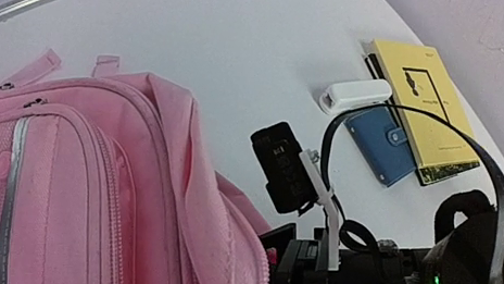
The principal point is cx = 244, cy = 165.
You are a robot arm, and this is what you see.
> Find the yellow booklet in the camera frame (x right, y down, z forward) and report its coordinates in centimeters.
(27.4, -14.3, 53.2)
